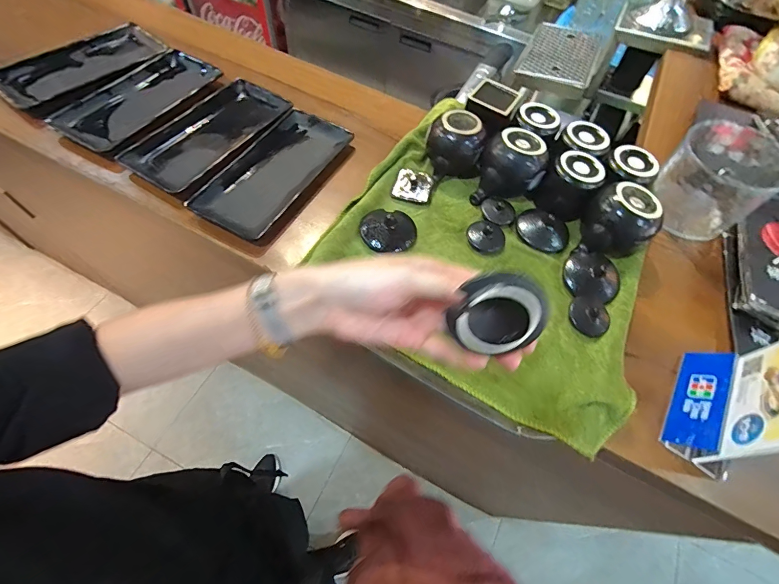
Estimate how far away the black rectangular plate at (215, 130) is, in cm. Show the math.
Edge pixels: (145, 181), (277, 95)
Physical span ≈ 20.0 cm
Span in the image = sqrt((277 - 145)^2 + (181 - 95)^2) = 158 px
Focal length ≈ 370 px
Distance from the camera = focal length * physical span / span in the image = 370 * 20.0 / 158 = 46.8 cm
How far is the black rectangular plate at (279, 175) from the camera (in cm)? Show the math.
Edge pixels: (217, 225), (324, 120)
Physical span ≈ 18.3 cm
Span in the image = sqrt((324 - 217)^2 + (225 - 120)^2) = 150 px
Distance from the camera = focal length * physical span / span in the image = 370 * 18.3 / 150 = 45.1 cm
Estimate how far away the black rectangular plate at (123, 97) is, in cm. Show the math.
Edge pixels: (71, 140), (209, 64)
Physical span ≈ 20.8 cm
Span in the image = sqrt((209 - 71)^2 + (140 - 64)^2) = 158 px
Distance from the camera = focal length * physical span / span in the image = 370 * 20.8 / 158 = 48.7 cm
